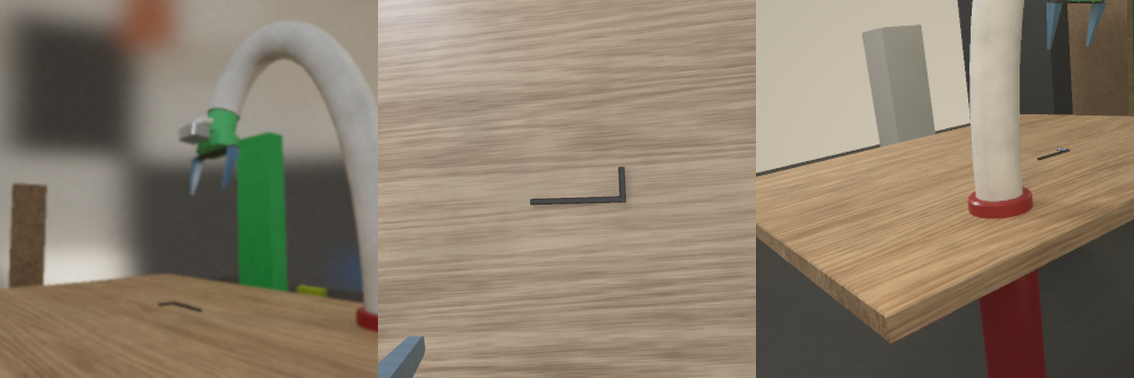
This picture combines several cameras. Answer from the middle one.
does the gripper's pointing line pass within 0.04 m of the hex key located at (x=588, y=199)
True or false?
True
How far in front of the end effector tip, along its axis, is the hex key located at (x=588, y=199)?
20.2 cm
